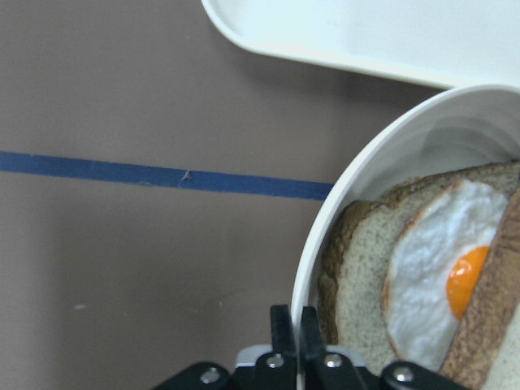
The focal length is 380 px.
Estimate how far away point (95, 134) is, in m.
0.189
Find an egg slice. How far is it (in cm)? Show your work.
Position in the image: (439, 253)
Edge pixels: (393, 250), (475, 284)
Span in pixels = sqrt((475 - 393)^2 + (284 - 250)^2) = 89 px
Real span ≈ 3.9 cm
Distance from the camera = focal length * real span / span in pixels = 380 * 3.9 / 89 = 16.7 cm
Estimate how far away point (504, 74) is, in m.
0.207
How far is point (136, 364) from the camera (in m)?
0.211
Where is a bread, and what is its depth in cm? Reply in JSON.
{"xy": [367, 229], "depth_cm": 16.6}
